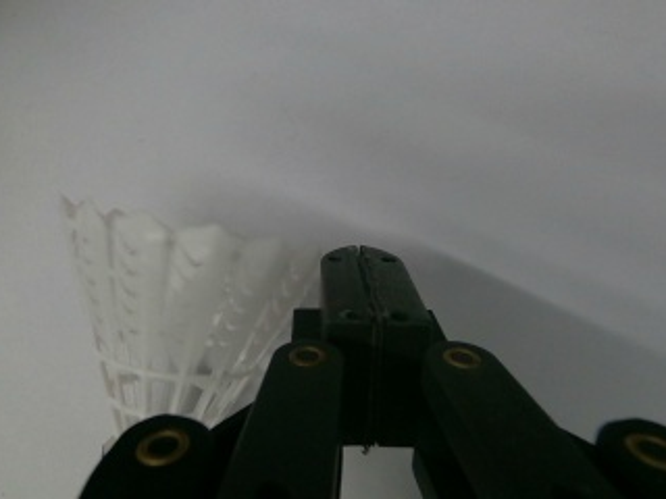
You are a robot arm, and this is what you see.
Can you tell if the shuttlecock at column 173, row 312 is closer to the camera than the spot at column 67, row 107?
yep
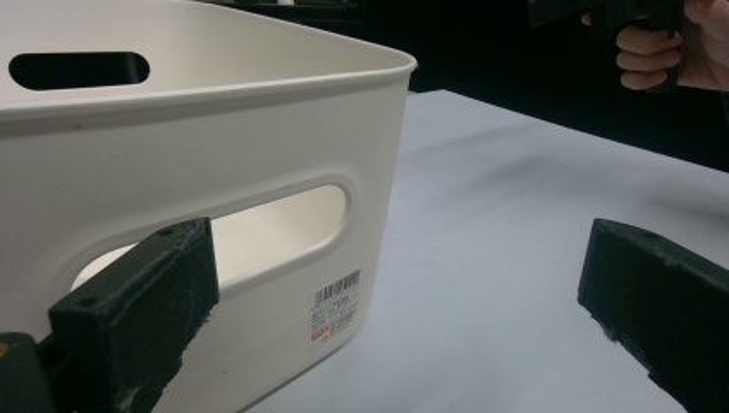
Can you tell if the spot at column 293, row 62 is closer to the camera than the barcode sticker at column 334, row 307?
nope
